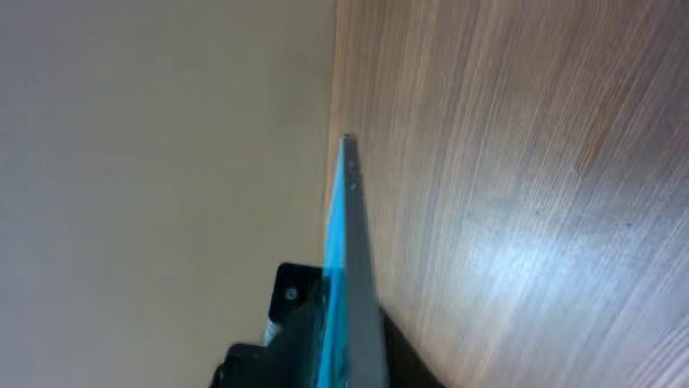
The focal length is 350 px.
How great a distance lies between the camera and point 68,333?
468 mm

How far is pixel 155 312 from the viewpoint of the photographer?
1.777 feet

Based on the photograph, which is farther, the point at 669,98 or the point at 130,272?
the point at 130,272

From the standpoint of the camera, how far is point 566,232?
37.2 cm

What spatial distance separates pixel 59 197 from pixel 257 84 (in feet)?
0.92

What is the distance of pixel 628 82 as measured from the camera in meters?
0.30

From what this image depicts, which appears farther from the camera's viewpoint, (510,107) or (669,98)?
(510,107)

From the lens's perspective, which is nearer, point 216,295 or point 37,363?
point 37,363

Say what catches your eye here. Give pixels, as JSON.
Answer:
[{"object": "phone", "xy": [347, 248]}]

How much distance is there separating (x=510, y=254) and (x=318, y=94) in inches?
14.84

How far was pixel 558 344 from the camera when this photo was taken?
0.41 m

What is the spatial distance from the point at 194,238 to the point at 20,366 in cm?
25.7

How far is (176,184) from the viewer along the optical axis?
480 mm

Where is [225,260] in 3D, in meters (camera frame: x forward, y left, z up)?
(0.592, 0.196, -0.114)

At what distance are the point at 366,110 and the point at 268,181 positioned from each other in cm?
19.9

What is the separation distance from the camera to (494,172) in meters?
0.42

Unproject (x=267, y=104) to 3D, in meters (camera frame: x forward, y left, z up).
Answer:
(0.525, 0.111, 0.134)

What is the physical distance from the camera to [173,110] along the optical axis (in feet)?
1.44
